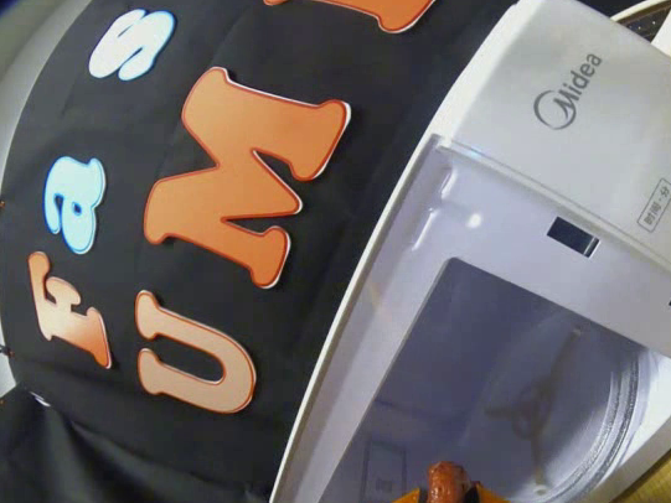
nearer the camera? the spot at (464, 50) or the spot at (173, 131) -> The spot at (464, 50).
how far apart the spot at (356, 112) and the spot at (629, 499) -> Roughly 24.3 inches.
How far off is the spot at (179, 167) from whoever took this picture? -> Roughly 25.6 inches.
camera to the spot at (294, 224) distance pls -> Roughly 25.3 inches.
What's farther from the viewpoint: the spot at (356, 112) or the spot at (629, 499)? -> The spot at (356, 112).
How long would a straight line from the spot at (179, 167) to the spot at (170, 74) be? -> Roughly 7.9 inches.
